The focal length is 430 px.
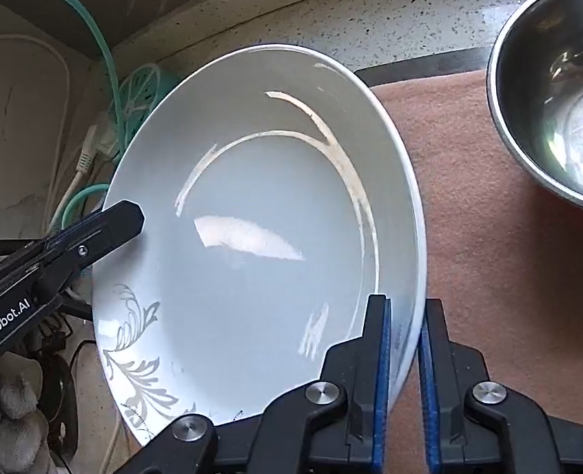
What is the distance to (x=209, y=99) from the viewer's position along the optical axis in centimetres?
19.0

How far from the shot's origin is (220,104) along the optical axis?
0.19 m

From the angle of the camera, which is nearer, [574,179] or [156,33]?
[574,179]

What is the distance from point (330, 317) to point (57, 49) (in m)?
0.53

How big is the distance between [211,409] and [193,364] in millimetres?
23

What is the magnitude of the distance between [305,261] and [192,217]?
7.2 cm

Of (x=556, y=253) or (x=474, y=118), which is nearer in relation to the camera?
(x=556, y=253)

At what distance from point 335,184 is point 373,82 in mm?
152

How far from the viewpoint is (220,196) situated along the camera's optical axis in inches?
7.79

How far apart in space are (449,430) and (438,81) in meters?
0.20

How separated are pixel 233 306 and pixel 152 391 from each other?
0.203ft

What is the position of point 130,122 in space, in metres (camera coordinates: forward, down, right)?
(0.418, -0.114, -0.176)

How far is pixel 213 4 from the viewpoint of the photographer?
0.37 meters

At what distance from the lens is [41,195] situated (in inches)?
18.48

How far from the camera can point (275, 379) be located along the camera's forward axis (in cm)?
16.1

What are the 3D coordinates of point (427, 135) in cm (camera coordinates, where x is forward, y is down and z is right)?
(21.0, -5.3, 7.0)

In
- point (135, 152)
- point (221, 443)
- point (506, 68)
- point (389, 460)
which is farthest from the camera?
point (135, 152)

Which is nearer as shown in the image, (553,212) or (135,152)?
(553,212)

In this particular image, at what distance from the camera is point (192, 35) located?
422mm

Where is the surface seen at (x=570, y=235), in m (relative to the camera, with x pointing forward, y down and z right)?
(0.156, 0.001, 0.120)

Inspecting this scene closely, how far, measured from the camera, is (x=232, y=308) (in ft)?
0.60

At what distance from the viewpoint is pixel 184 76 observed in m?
0.43

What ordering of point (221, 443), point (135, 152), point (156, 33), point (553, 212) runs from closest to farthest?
1. point (221, 443)
2. point (553, 212)
3. point (135, 152)
4. point (156, 33)
